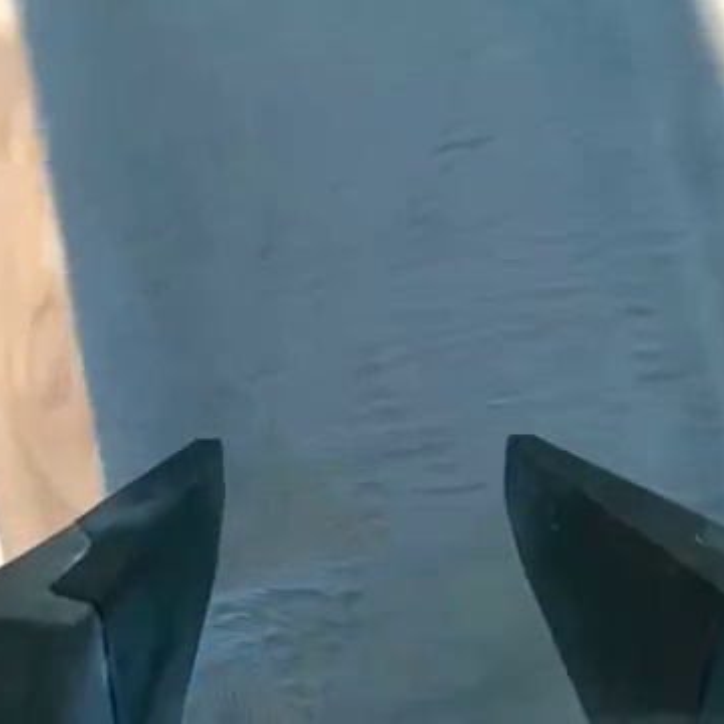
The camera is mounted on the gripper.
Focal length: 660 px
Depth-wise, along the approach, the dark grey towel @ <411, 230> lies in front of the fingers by 8.1 cm.
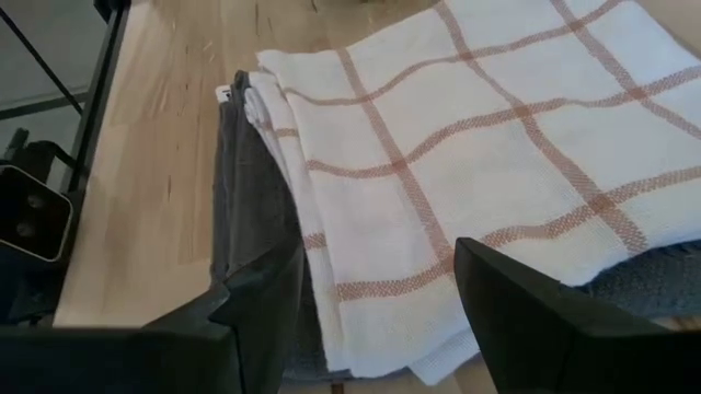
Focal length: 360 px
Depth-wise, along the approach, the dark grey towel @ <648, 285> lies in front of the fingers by 3.3 cm.
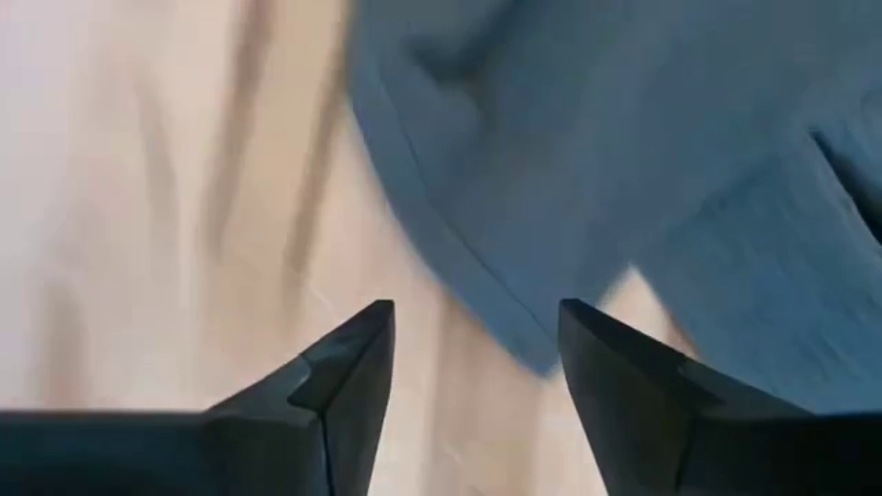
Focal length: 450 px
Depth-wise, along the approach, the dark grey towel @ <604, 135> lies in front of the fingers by 9.0 cm.
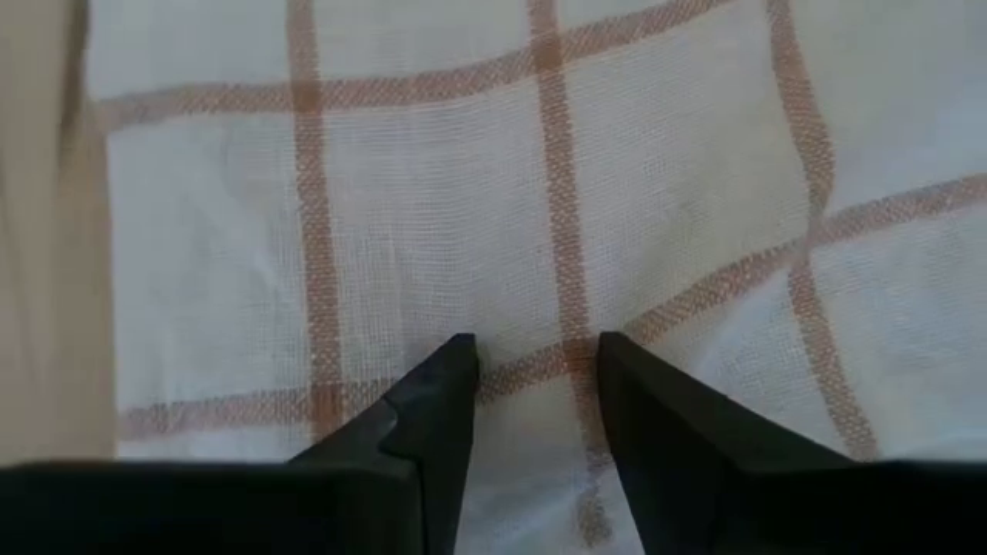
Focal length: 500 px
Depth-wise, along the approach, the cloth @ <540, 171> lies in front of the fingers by 1.7 cm.
